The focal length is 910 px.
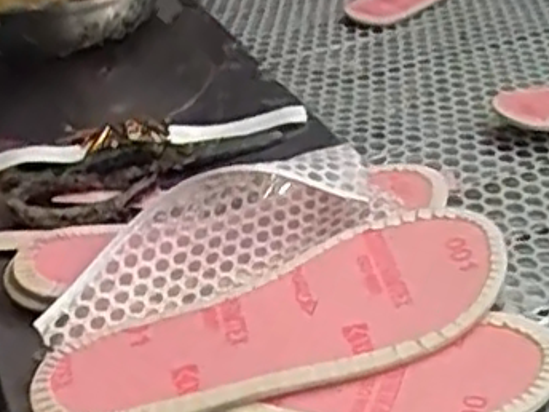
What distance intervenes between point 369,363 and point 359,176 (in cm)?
13.0

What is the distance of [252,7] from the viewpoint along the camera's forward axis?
93.1cm

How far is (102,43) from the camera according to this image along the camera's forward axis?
79.4cm

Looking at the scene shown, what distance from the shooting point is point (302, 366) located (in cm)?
42.9

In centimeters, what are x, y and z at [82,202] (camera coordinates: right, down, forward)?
(-12.1, -0.3, 58.4)

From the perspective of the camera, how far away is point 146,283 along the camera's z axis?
0.488 meters

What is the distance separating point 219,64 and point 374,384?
41.0 cm

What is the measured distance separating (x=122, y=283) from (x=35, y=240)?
75 mm

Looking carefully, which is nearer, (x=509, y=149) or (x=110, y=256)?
(x=110, y=256)

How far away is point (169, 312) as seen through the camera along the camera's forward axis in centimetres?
47.3

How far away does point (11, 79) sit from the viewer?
31.48 inches

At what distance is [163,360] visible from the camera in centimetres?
43.9

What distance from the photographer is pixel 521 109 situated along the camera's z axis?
665 millimetres

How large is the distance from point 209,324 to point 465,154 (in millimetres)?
275

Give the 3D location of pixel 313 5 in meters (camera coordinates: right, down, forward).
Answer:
(0.041, -0.209, 0.942)

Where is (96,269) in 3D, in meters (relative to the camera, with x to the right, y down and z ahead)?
(-0.093, 0.033, 0.482)

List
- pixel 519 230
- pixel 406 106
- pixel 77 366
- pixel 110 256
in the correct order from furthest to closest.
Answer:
pixel 406 106 → pixel 519 230 → pixel 110 256 → pixel 77 366

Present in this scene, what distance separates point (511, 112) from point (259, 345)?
323 mm

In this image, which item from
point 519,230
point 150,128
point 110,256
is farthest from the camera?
point 150,128

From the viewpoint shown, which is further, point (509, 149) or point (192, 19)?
point (192, 19)

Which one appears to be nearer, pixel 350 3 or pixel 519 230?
pixel 519 230

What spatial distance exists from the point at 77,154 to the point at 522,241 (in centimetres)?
30.4

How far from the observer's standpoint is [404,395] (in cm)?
41.4
